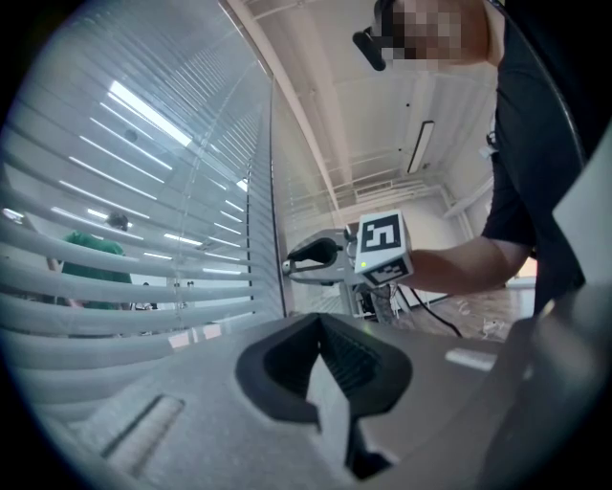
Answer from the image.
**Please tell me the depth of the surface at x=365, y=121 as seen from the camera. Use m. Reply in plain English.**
1.99 meters from the camera.

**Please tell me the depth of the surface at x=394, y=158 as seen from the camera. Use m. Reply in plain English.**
2.79 meters from the camera.

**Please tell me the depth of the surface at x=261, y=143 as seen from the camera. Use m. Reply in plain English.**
0.34 meters from the camera.

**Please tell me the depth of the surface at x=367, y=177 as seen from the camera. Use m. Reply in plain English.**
3.28 meters from the camera.

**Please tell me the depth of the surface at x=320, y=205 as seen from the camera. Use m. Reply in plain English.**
1.05 meters from the camera.

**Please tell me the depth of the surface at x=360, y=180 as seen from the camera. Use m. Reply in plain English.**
3.35 meters from the camera.

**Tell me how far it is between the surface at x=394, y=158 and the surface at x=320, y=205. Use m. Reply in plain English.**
About 3.05 meters apart.

